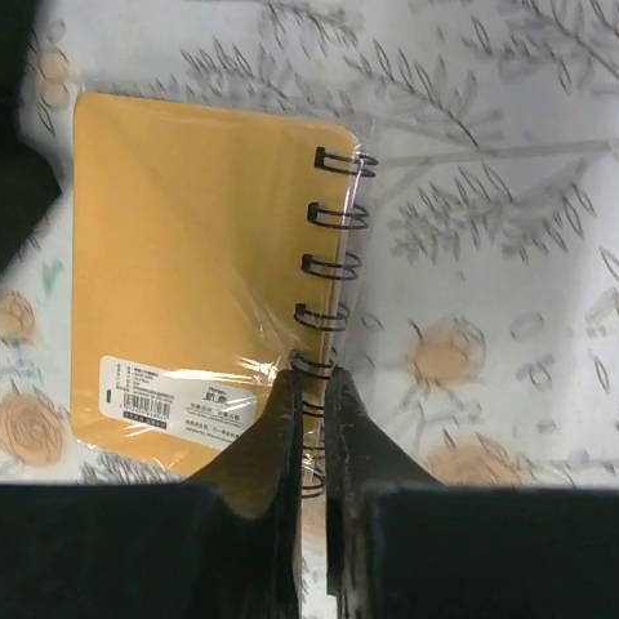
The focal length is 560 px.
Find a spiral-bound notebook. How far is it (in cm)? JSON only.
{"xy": [217, 213], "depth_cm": 14.7}
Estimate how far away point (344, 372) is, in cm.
14.6
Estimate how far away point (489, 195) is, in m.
0.14
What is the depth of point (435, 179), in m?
0.14
